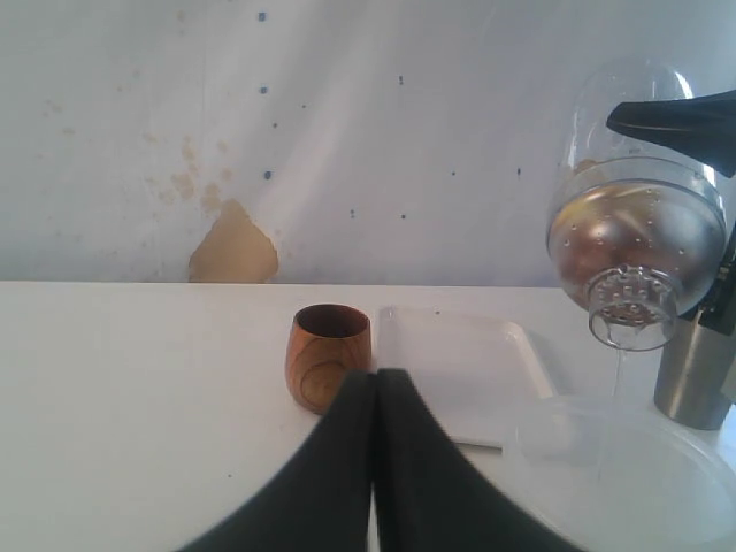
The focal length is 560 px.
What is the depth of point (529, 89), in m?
0.615
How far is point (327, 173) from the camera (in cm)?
61.4
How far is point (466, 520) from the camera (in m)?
0.066
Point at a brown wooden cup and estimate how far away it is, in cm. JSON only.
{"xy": [327, 351], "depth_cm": 39.5}
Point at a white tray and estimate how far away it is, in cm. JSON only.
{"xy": [483, 351], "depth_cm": 52.7}
